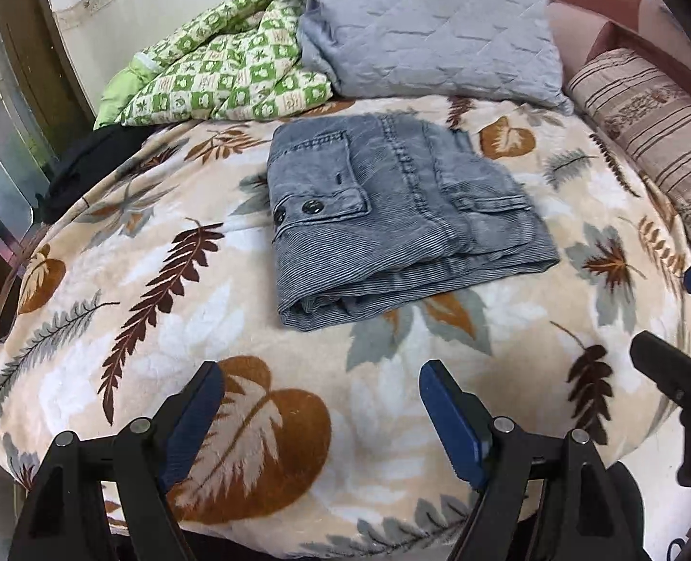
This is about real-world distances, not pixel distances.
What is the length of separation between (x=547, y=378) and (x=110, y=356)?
1.182ft

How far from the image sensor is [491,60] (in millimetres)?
427

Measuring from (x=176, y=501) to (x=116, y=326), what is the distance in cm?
16.9

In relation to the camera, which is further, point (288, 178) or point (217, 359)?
point (288, 178)

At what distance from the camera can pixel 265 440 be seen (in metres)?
0.166

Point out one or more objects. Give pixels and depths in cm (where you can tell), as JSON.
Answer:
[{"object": "grey-blue denim pants", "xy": [399, 215], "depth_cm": 19.5}, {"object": "green checked quilt", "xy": [221, 76], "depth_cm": 40.7}, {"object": "grey quilted pillow", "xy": [433, 42], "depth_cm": 41.4}, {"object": "dark garment", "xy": [91, 162], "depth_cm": 38.1}, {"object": "leaf-patterned blanket", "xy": [259, 441], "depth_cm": 16.6}, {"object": "striped bolster", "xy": [654, 133]}]

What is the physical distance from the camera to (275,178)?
0.226m

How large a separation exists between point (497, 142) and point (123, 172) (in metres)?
0.639

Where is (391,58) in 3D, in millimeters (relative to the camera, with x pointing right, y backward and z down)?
(93, -427, -403)

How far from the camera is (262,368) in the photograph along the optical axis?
0.639 feet

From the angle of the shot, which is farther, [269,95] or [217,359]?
[269,95]

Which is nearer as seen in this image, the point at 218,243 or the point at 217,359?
the point at 217,359

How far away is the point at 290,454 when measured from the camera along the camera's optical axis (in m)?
0.162

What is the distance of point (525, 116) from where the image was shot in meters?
0.452

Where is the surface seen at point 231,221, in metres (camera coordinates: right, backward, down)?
(-0.121, -0.295, -0.064)

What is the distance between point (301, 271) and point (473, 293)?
139mm

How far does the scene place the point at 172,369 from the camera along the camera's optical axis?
0.192m

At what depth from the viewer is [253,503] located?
0.144 m
